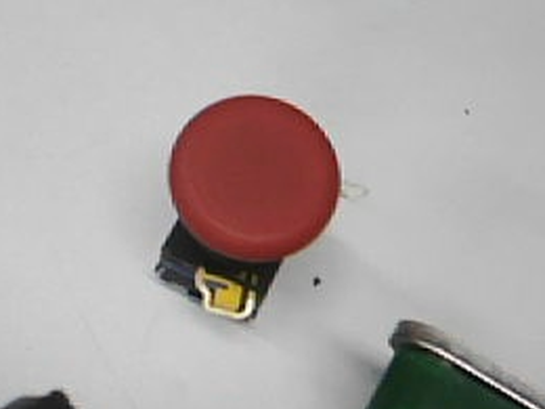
> What's the depth to the red button, in centimetres?
23.0 cm.
> width of the red button, in centimetres?
3.7 cm.
